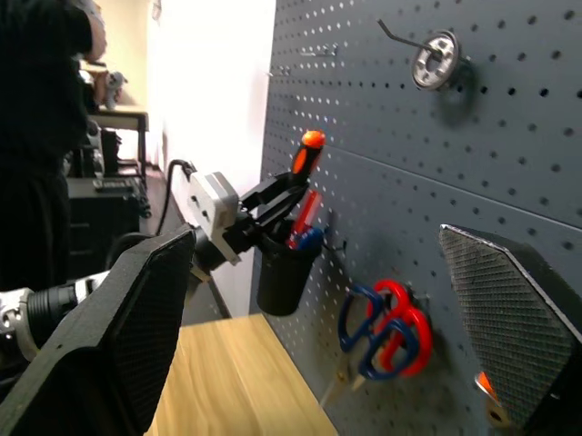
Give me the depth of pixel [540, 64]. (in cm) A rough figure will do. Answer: about 25 cm
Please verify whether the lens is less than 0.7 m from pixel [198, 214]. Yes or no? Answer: yes
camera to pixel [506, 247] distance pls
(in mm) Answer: about 77 mm
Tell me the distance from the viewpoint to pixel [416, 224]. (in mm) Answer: about 358 mm
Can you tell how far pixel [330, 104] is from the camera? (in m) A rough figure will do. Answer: about 0.48 m
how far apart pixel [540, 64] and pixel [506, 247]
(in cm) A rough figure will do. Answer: about 24 cm
